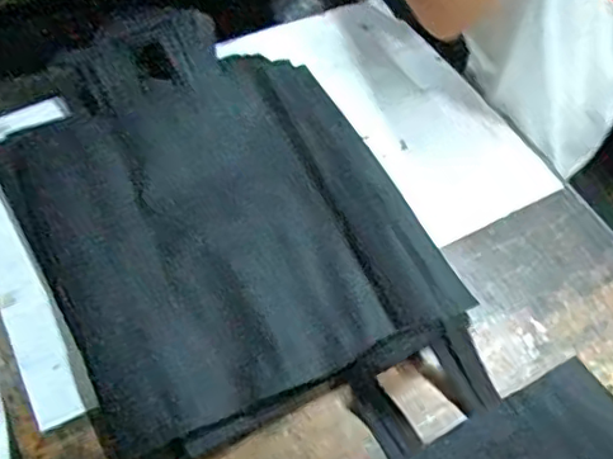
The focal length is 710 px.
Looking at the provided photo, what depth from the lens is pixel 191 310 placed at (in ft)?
2.780

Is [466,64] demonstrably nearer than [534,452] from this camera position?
No

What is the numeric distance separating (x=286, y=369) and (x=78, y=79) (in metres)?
0.563

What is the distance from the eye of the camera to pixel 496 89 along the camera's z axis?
3.716 feet

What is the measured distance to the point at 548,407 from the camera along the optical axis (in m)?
0.795

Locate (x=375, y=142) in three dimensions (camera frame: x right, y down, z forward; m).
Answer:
(0.099, -0.126, 1.025)

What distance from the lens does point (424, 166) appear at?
1.037m

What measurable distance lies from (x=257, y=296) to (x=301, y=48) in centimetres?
46.3

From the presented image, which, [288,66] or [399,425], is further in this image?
[288,66]

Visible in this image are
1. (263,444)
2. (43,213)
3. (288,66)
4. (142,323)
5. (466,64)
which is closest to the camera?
(263,444)

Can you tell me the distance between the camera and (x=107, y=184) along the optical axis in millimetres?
941

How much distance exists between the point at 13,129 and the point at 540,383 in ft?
2.512

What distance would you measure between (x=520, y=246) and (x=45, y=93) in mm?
719

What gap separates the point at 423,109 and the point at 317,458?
0.550 metres

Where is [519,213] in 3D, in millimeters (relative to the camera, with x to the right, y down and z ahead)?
(294, -22, 962)

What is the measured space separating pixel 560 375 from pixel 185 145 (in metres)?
0.545

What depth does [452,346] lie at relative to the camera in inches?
31.79

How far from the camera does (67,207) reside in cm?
93.7

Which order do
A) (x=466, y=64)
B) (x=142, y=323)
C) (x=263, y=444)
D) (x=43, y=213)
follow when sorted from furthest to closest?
(x=466, y=64) → (x=43, y=213) → (x=142, y=323) → (x=263, y=444)

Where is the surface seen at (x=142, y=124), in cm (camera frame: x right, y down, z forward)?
(-21.3, -13.7, 94.7)

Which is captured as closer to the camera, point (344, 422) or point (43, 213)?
point (344, 422)

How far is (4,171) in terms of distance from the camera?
0.954 metres

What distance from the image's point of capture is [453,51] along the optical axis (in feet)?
3.711
